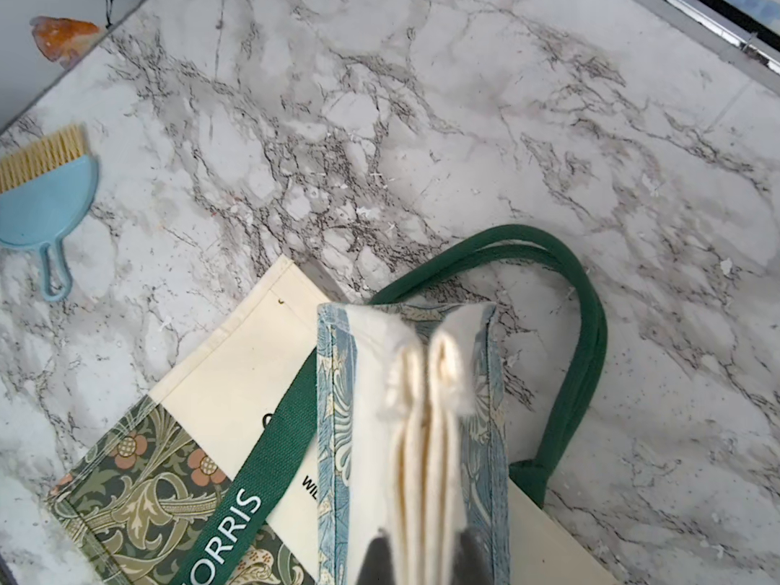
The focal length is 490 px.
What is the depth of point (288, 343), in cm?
38.8
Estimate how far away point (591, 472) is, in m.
0.36
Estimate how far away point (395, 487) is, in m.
0.08
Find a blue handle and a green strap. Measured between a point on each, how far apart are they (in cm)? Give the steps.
Blue handle: pixel (47, 249), depth ≈ 45.1 cm
Green strap: pixel (258, 486), depth ≈ 36.3 cm
Difference in the image plane ≈ 28.4 cm
Depth difference = 45.1 − 36.3 = 8.8 cm
Total distance = √(difference in the image plane² + depth difference²) = √(28.4² + 8.8²) = 29.7 cm
